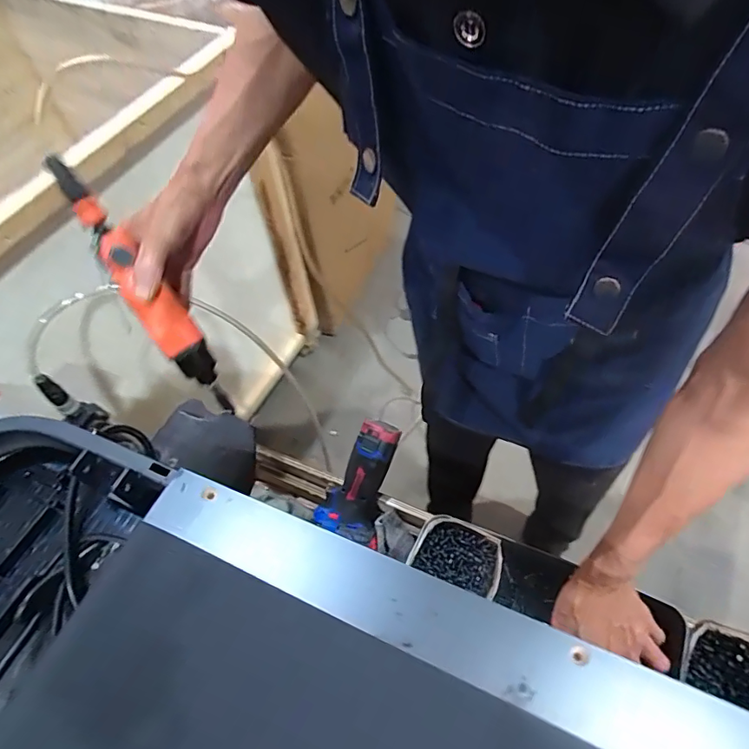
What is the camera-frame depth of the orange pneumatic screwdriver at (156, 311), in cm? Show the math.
Opposite edges: (49, 154), (233, 413)
Real span across the line of sight ≈ 34.3 cm
Apparent span = sqrt((233 - 49)^2 + (413 - 154)^2) = 318 px
Focal length ≈ 500 px
Depth = focal length * real span / apparent span = 500 * 34.3 / 318 = 53.9 cm
